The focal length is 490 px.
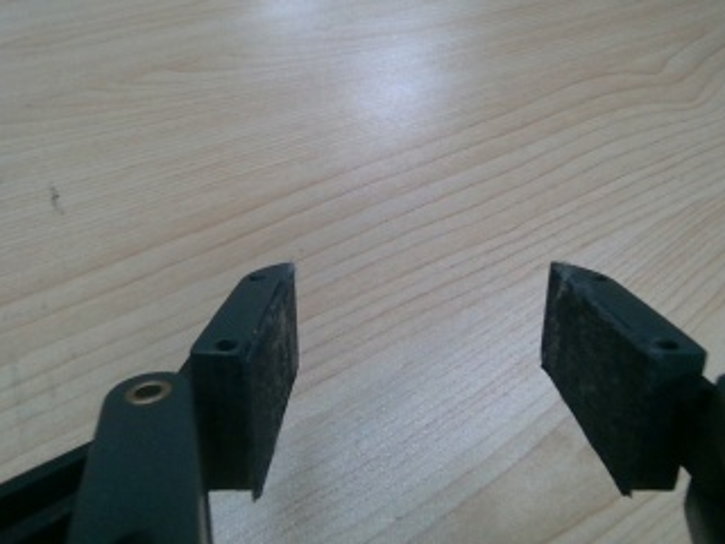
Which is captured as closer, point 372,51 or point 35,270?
point 35,270

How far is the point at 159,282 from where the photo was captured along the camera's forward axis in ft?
0.546

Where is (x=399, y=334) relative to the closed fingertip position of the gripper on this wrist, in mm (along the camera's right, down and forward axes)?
(1, 12, 45)

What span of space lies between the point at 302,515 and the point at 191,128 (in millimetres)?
164

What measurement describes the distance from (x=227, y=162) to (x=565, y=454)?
0.162 m

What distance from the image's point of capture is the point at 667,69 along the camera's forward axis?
25.7 cm

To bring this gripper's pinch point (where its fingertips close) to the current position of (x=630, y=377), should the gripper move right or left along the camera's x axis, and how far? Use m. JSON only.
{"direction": "right", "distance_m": 0.029}

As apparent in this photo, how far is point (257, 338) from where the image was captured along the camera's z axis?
75mm

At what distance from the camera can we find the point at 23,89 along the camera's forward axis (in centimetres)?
22.5

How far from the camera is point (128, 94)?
0.226 metres

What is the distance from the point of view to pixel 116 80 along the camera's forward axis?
9.12 inches

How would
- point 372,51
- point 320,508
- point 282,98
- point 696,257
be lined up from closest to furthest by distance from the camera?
1. point 320,508
2. point 696,257
3. point 282,98
4. point 372,51

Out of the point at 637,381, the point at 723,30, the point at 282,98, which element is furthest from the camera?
the point at 723,30

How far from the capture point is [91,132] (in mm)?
209

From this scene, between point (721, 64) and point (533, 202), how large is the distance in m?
0.165

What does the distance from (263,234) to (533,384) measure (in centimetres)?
10.5

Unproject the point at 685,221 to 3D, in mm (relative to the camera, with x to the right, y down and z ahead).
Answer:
(128, -20, 192)

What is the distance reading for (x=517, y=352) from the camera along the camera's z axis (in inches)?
6.13

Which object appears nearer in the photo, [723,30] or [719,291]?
[719,291]

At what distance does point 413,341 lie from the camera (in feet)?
0.515

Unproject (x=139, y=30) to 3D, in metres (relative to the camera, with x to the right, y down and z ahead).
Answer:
(-0.117, -0.126, 0.257)

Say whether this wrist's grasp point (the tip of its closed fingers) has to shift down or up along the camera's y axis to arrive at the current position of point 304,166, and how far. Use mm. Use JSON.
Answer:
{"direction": "up", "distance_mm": 51}

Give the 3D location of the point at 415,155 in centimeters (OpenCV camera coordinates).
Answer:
(2.3, -4.9, 20.8)

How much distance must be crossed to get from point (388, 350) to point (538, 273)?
6.3cm

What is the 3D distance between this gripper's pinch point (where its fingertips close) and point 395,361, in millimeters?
44

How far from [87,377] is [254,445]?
0.319 ft
